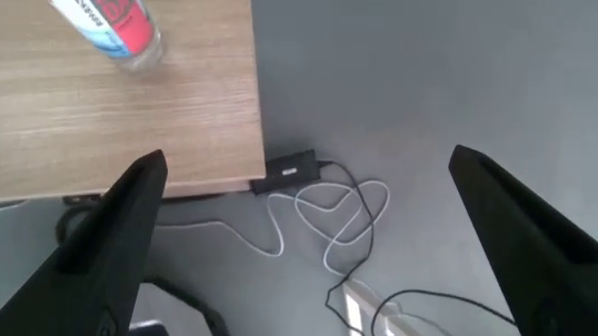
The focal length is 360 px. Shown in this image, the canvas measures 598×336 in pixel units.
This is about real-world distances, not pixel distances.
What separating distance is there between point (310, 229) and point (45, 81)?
836 mm

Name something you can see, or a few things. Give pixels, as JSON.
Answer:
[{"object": "water bottle", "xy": [101, 19]}]

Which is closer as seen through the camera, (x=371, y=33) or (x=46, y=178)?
(x=46, y=178)

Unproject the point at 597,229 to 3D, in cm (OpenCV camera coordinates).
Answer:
(96.9, 20.2, 122.7)

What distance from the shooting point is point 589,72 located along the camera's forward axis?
1304 mm

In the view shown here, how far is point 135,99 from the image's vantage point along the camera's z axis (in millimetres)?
363

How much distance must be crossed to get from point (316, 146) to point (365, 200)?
226 millimetres

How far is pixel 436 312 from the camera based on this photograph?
1.110m

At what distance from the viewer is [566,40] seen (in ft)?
4.301

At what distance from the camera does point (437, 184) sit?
1177mm

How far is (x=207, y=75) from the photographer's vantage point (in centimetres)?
37.5

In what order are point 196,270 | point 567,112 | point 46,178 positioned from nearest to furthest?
point 46,178 → point 196,270 → point 567,112

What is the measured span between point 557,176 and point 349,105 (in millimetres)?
725

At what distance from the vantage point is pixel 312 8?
3.956 ft

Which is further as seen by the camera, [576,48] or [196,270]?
[576,48]

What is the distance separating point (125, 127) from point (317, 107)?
84.9 cm

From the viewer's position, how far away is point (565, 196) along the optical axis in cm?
122.8

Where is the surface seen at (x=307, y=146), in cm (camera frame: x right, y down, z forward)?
(2.3, -6.7, 114.0)
